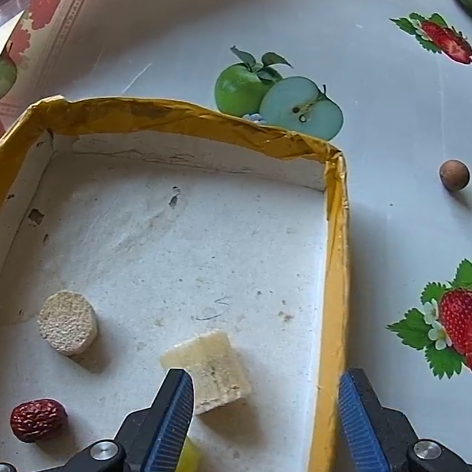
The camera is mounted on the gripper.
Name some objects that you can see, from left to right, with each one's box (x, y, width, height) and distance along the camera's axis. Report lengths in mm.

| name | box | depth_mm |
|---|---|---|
| brown round nut | [10, 398, 57, 45] | 140 |
| beige food chunk | [38, 290, 60, 66] | 161 |
| beige food chunk | [160, 331, 92, 84] | 147 |
| brown round nut | [439, 160, 31, 31] | 224 |

